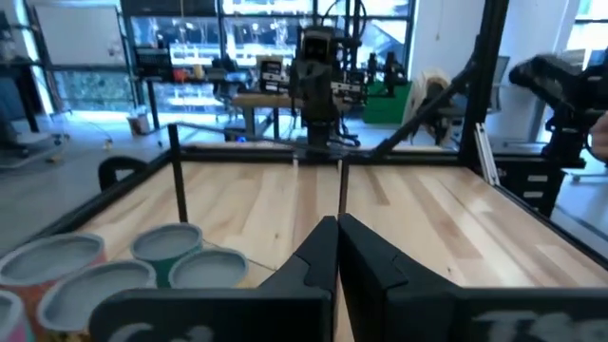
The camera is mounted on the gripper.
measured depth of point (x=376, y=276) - 64 mm
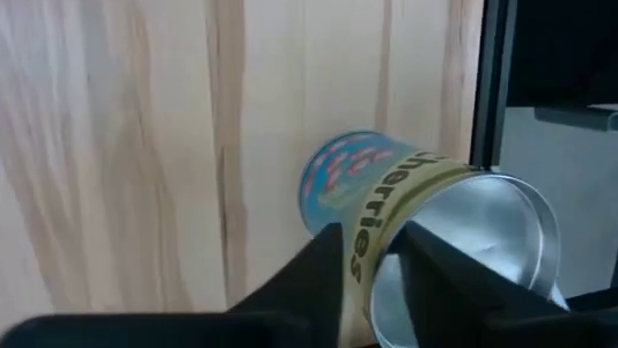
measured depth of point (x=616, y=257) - 294 mm
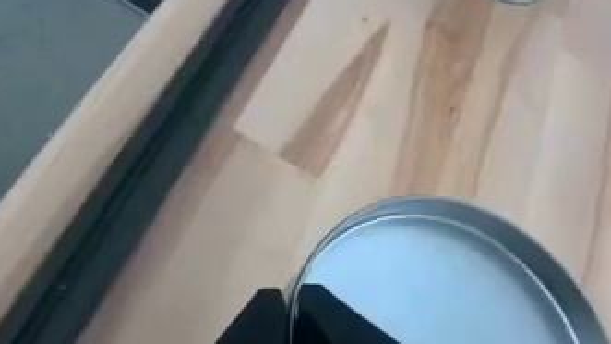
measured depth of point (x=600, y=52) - 344 mm
